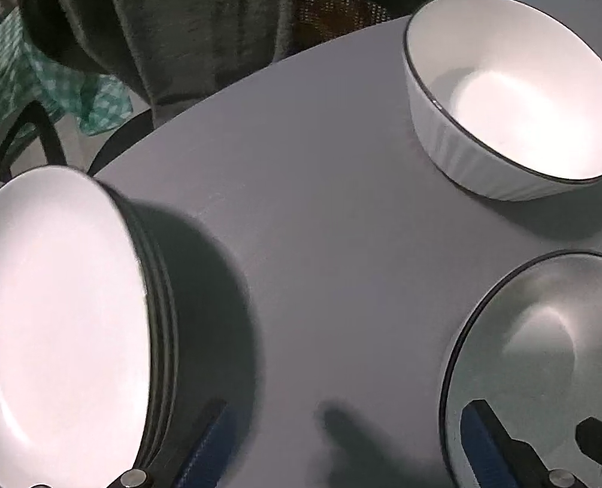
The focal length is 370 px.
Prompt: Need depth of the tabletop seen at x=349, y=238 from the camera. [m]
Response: 0.17 meters.

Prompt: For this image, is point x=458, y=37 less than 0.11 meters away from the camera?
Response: No.

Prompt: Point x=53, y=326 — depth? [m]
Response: 0.17 meters.

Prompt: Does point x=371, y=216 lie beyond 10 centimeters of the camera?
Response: Yes.

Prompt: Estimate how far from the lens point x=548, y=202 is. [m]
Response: 0.16 meters.

